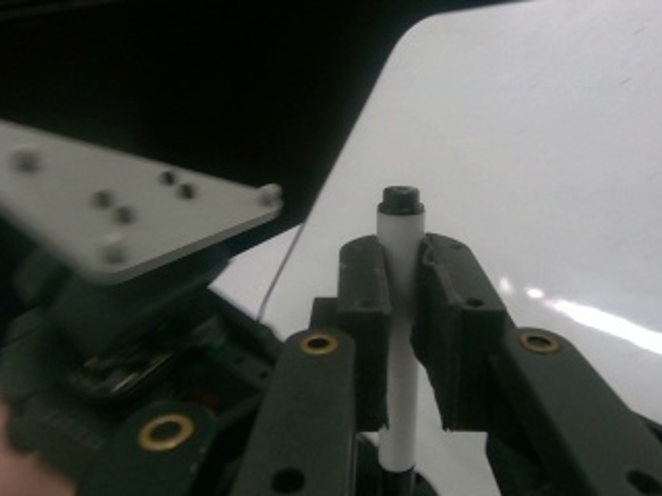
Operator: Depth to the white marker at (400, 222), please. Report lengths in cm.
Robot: 9.4 centimeters
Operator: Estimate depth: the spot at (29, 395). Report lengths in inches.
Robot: 5.0 inches
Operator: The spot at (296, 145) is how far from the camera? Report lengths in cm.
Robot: 64.2 centimeters
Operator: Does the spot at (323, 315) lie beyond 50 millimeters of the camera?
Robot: yes
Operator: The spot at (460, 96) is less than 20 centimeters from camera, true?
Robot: no
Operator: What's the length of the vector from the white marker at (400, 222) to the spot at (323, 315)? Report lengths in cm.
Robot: 2.6 centimeters
